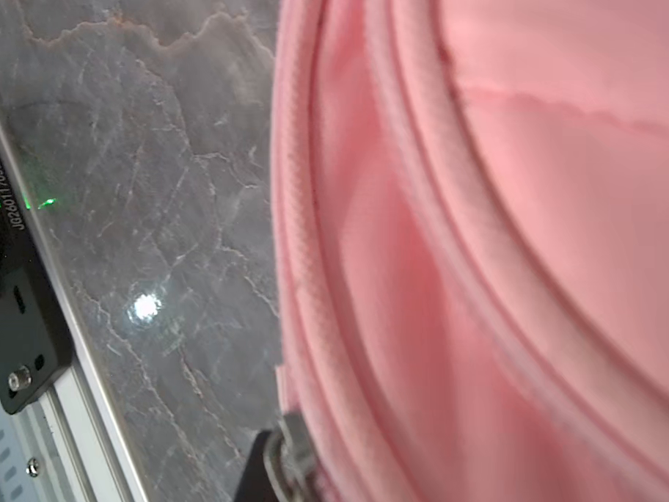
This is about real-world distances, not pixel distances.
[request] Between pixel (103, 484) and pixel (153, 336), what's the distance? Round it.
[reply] ~9 cm
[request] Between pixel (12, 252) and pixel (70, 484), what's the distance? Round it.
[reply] ~12 cm
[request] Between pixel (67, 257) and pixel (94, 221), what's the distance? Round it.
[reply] ~3 cm
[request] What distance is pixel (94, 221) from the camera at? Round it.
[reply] ~24 cm
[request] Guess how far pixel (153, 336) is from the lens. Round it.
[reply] ~23 cm
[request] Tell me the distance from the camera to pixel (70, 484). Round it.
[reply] ~28 cm
